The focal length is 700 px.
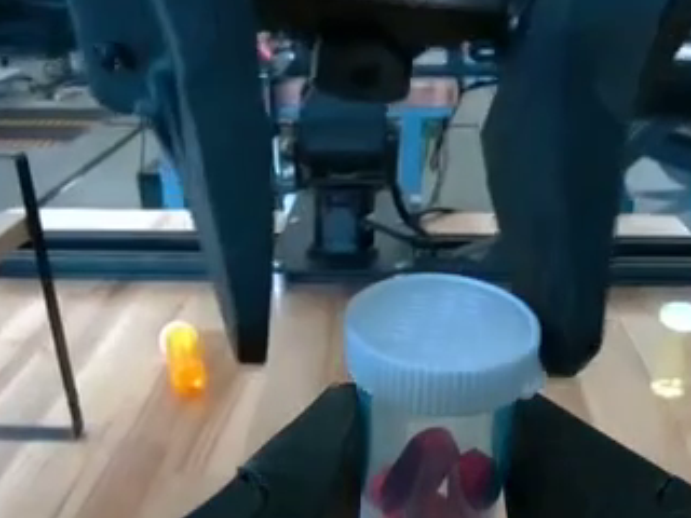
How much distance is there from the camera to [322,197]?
623 mm

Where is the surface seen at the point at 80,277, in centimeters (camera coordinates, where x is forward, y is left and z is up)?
(66.4, 24.6, -1.8)

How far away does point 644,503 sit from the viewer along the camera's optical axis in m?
0.066

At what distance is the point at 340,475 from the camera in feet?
0.243

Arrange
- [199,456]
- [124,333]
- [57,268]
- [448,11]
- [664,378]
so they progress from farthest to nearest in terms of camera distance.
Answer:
[57,268], [124,333], [664,378], [199,456], [448,11]

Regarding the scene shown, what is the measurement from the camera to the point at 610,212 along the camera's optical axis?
0.303 feet

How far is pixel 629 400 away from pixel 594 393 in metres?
0.023

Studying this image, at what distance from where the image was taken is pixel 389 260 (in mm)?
628

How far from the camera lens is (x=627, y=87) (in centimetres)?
9.9

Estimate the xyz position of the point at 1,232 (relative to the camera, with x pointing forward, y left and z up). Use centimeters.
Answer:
(36.5, 17.5, 1.3)

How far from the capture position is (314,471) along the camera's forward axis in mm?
74

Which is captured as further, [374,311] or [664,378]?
[664,378]

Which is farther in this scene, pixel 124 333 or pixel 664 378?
pixel 124 333

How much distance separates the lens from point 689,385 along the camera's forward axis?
475mm

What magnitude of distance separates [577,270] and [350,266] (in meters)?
0.537

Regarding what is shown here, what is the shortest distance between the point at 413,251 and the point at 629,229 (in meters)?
0.248

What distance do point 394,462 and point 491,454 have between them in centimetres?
1.3

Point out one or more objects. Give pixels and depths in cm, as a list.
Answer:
- pink-filled medicine bottle [428,391]: 9.0 cm
